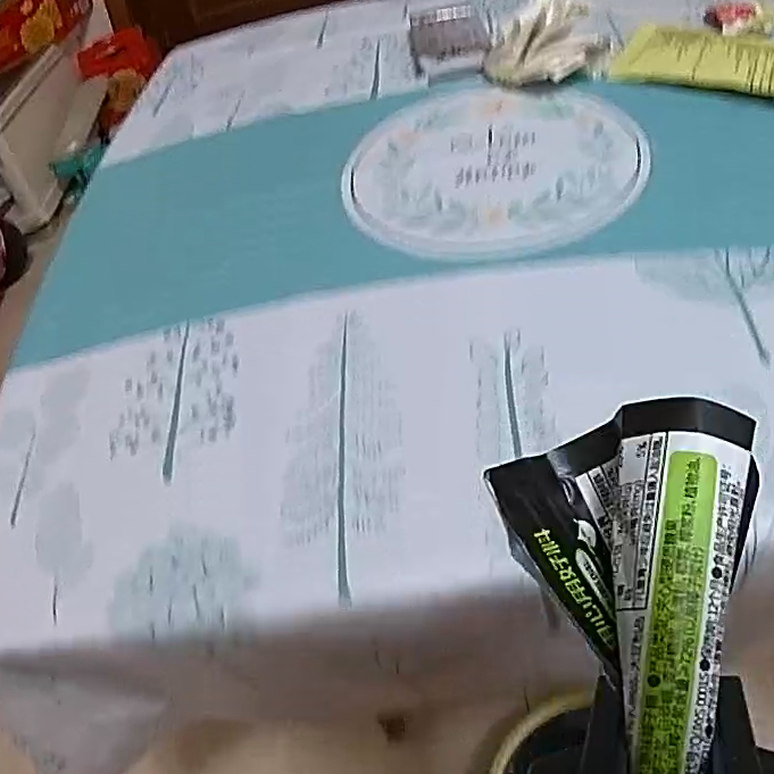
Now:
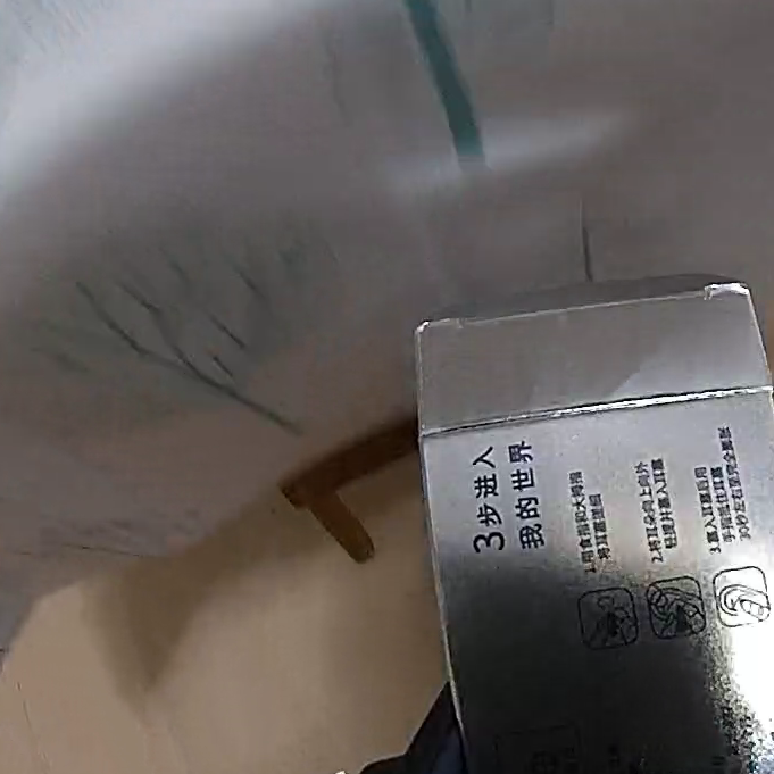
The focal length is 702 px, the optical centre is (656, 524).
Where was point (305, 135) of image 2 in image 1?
[480, 615]
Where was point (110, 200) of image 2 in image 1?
[391, 618]
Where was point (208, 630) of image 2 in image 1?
[245, 755]
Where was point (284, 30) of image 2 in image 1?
[483, 585]
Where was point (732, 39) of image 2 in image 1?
hidden
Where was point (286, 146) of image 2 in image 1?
[471, 617]
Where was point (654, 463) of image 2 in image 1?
out of view
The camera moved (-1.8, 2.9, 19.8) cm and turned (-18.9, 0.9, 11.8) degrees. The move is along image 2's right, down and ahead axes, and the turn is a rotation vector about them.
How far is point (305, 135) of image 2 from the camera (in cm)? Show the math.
In image 1: (480, 615)
Lens distortion: too large to triangulate
Depth ≈ 10.5 cm
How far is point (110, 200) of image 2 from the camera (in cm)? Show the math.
In image 1: (391, 618)
Lens distortion: too large to triangulate
Depth ≈ 8.9 cm
